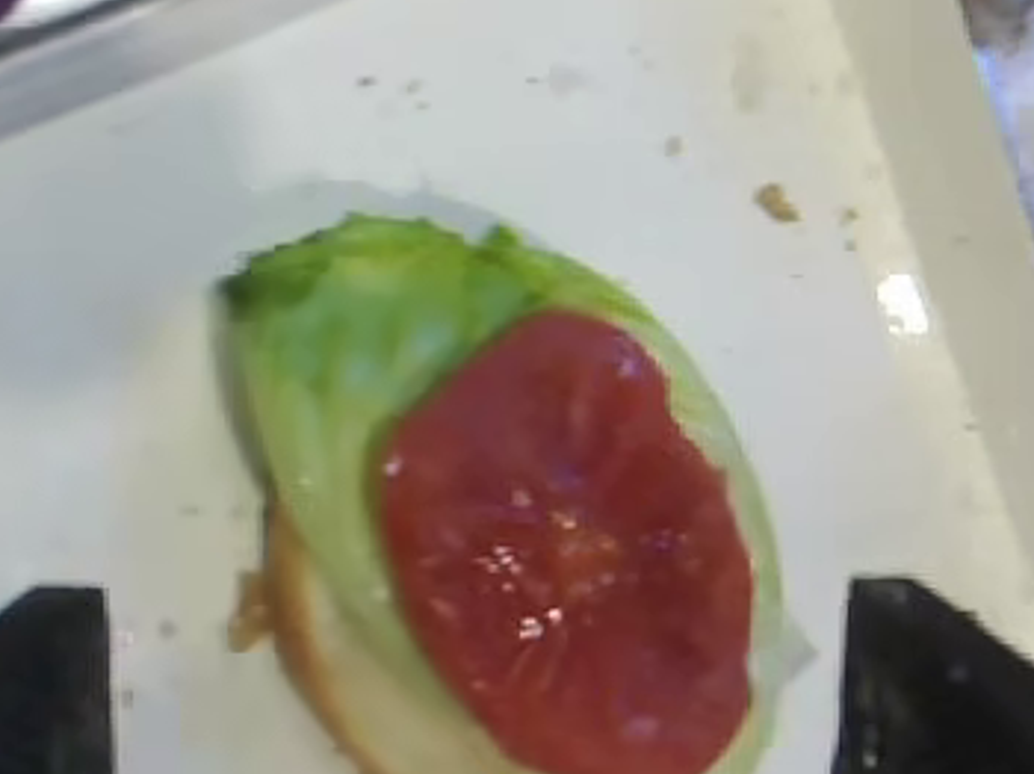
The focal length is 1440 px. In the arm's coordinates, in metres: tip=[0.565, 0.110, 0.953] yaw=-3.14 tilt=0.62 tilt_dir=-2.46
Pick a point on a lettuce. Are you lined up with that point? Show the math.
Lettuce: pixel (329, 332)
Where the gripper would land if lowered vertically: (97, 532)
Offset right in the image ≈ 0.030 m
Offset up in the image ≈ 0.031 m
Image right, in the arm's axes = (cos(yaw), sin(yaw)) = (cos(-3.14), sin(-3.14)) = (-1.000, -0.002)
Image up, in the arm's axes = (-sin(yaw), cos(yaw)) = (0.002, -1.000)
Move = offset right × image right + offset up × image up = 0.030 × (-1.000, -0.002) + 0.031 × (0.002, -1.000) = (-0.030, -0.031) m
Target = tip + move = (0.565, 0.110) + (-0.030, -0.031) = (0.535, 0.079) m
Length of the move = √((-0.030)² + (-0.031)²) = 0.043 m
Lined up (within 0.02 m)? 0.043 ≥ 0.02, so no
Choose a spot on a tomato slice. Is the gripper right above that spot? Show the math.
Tomato slice: pixel (562, 550)
Where the gripper would land if lowered vertically: (97, 532)
Offset right in the image ≈ 0.063 m
Offset up in the image ≈ -0.003 m
Image right, in the arm's axes = (cos(yaw), sin(yaw)) = (cos(-3.14), sin(-3.14)) = (-1.000, -0.002)
Image up, in the arm's axes = (-sin(yaw), cos(yaw)) = (0.002, -1.000)
Move = offset right × image right + offset up × image up = 0.063 × (-1.000, -0.002) + (-0.003) × (0.002, -1.000) = (-0.063, 0.003) m
Target = tip + move = (0.565, 0.110) + (-0.063, 0.003) = (0.502, 0.113) m
Length of the move = √((-0.063)² + 0.003²) = 0.063 m
Lined up (within 0.02 m)? 0.063 ≥ 0.02, so no
